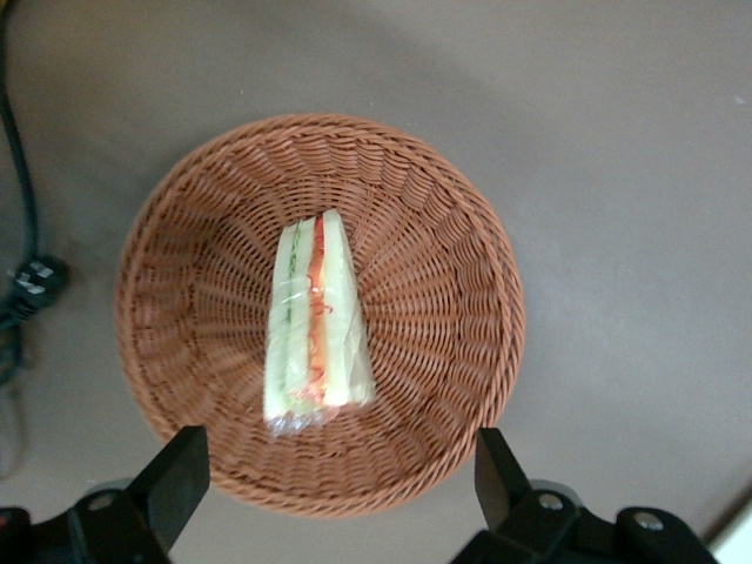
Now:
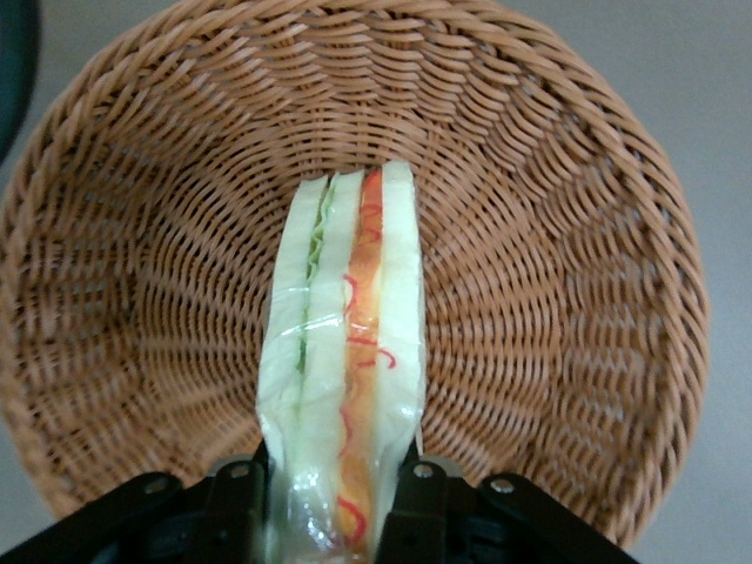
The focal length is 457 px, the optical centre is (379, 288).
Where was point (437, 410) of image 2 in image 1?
[383, 358]
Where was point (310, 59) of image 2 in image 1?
[295, 156]
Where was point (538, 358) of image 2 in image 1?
[443, 323]
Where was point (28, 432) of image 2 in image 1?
[139, 381]
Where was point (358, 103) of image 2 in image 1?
[325, 176]
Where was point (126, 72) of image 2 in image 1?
[194, 172]
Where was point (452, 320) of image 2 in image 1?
[388, 301]
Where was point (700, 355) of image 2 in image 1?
[520, 311]
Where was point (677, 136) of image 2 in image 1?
[518, 184]
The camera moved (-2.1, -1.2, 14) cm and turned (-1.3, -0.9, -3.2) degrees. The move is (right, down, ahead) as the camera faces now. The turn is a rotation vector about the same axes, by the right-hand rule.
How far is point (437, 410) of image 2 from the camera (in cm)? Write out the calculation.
Same point in image 1: (383, 358)
Lens distortion: small
With the camera's turn undone = (383, 358) rotated by (1.3, 0.9, 3.2) degrees = (387, 348)
Disparity in y = 348 − 410 = -62 px
Pixels from centre = 348 − 288 = 60 px
Depth = (focal length × move down − pixels from centre × move ahead) ÷ disparity = (457 × (-1.2) − 60 × 14) ÷ (-62) = (-548.4 − 840) ÷ (-62) = -1388.4 ÷ (-62) = 22.4 cm
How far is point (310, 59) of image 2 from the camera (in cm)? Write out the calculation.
Same point in image 1: (295, 156)
Lens distortion: small
With the camera's turn undone = (295, 156) rotated by (1.3, 0.9, 3.2) degrees = (310, 141)
Disparity in y = 141 − 59 = 82 px
Pixels from centre = 141 − 288 = -147 px
Depth = (focal length × move down − pixels from centre × move ahead) ÷ disparity = (457 × (-1.2) − (-147) × 14) ÷ 82 = (-548.4 − (-2058)) ÷ 82 = 1509.6 ÷ 82 = 18.4 cm
